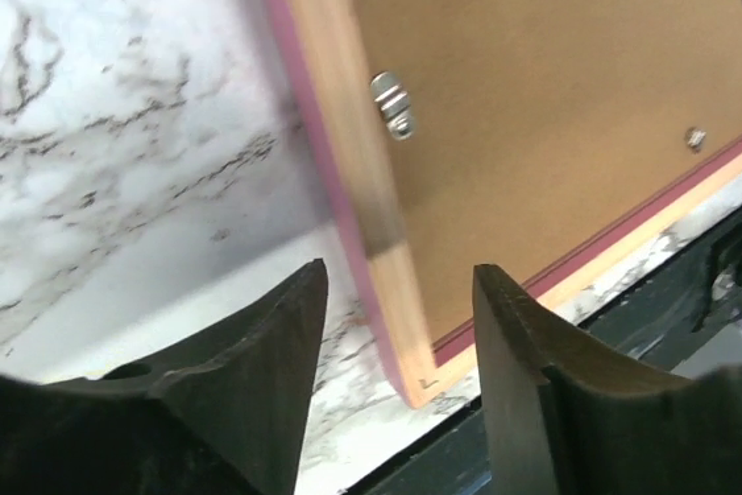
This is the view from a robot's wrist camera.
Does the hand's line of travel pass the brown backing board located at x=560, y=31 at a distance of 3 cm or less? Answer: No.
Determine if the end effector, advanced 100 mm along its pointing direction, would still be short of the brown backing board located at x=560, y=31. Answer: No.
